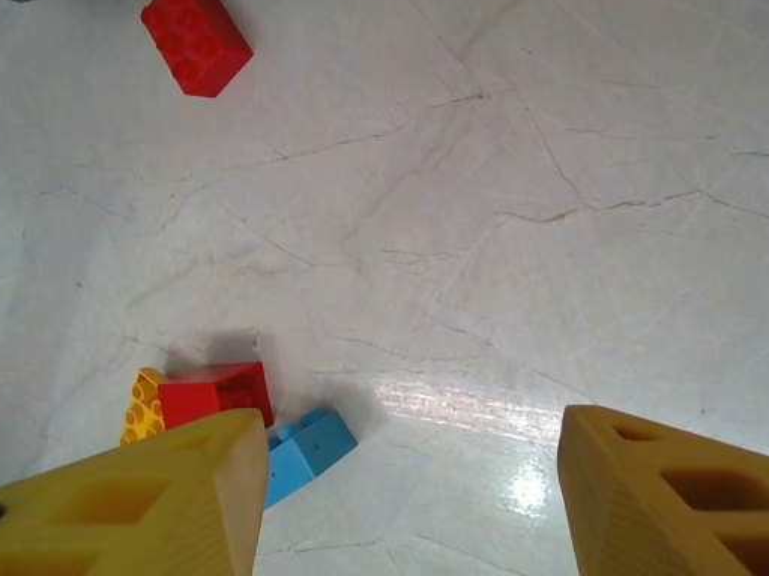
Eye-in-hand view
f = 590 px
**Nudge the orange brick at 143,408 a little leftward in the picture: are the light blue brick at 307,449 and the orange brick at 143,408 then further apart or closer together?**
further apart

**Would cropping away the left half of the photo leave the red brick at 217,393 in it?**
no

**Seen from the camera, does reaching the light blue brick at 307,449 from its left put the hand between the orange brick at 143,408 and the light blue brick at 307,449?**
yes

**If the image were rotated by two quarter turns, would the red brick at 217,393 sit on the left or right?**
right

